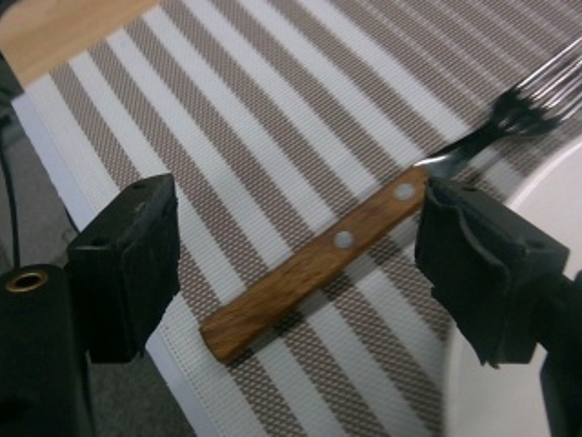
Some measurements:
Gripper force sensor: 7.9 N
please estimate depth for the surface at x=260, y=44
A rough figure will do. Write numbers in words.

twenty centimetres

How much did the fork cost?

I can't tell the fork's price from the photo.

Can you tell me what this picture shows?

A fork with a wooden handle lies on a striped placemat beside a white round dish, with the black fingers of a gripper on either side.

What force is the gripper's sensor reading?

The gripper force sensor reads 7.9 N.

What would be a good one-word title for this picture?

Tableware

